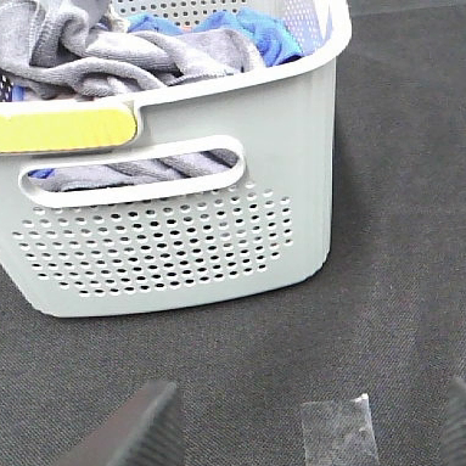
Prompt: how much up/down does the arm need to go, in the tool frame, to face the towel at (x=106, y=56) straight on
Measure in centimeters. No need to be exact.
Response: 6 centimetres up in the wrist view.

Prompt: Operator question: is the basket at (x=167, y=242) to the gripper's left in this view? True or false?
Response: true

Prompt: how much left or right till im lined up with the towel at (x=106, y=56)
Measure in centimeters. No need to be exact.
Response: That's 15 centimetres left.

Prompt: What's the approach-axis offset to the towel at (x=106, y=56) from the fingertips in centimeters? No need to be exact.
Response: Close to 38 centimetres.

